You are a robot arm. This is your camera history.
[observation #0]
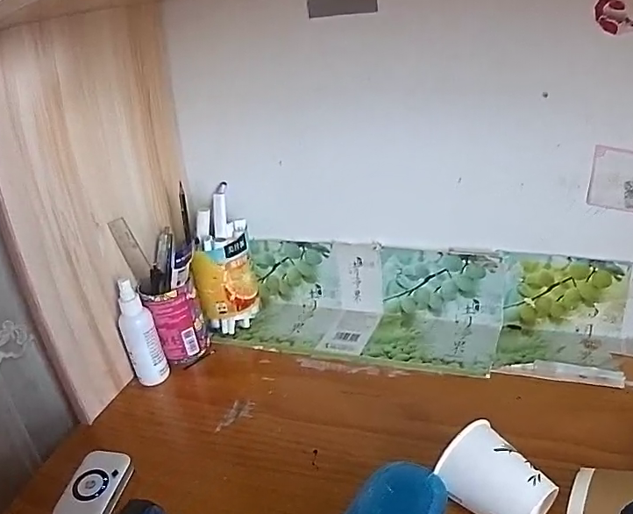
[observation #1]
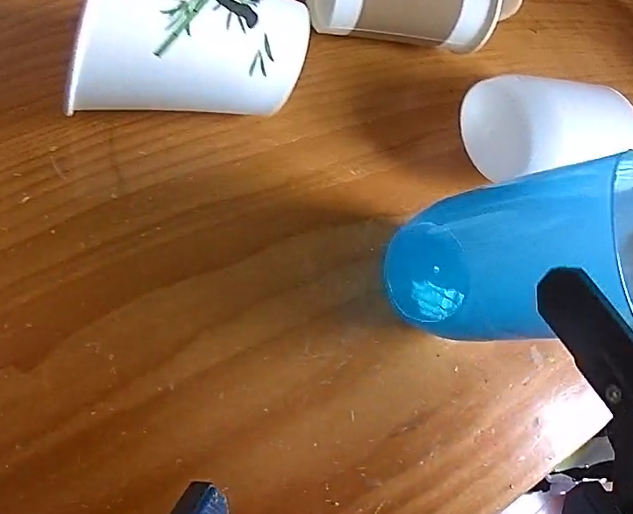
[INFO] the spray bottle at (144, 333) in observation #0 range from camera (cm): 61.4
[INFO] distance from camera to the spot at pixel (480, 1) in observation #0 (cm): 50.2
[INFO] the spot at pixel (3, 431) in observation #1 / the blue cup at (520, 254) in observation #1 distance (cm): 18.5
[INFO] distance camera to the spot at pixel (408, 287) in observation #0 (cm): 67.8
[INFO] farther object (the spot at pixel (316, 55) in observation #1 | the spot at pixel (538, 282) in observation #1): spot at pixel (316, 55) in observation #1
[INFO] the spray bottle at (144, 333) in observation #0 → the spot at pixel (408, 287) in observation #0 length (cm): 33.1
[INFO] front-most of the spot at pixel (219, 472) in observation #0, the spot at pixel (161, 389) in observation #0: spot at pixel (219, 472) in observation #0
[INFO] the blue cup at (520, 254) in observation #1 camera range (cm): 16.0
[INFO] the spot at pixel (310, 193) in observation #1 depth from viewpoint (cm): 23.4
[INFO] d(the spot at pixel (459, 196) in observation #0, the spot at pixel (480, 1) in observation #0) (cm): 22.6
